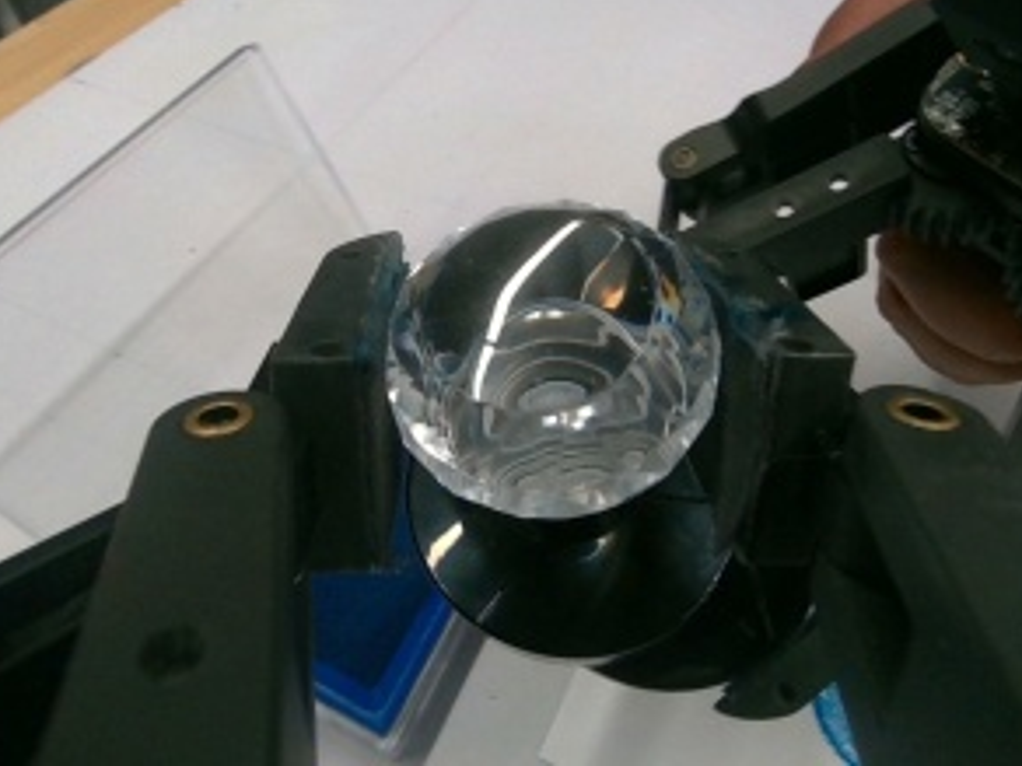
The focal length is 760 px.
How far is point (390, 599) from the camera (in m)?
0.20
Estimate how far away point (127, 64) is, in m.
0.38
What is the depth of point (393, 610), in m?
0.20
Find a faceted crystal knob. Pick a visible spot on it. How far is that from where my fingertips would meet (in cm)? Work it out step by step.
Where the fingertips would meet: at (528, 314), depth ≈ 10.8 cm
Faceted crystal knob: at (551, 372), depth ≈ 8.7 cm
Forward = object depth - fingertip depth = 8.7 - 10.8 = -2.1 cm
Right of the fingertips ≈ 0.2 cm
Down from the fingertips ≈ 0.8 cm
Distance = √(forward² + right² + down²) = √((-2.1)² + 0.2² + 0.8²) = 2.3 cm
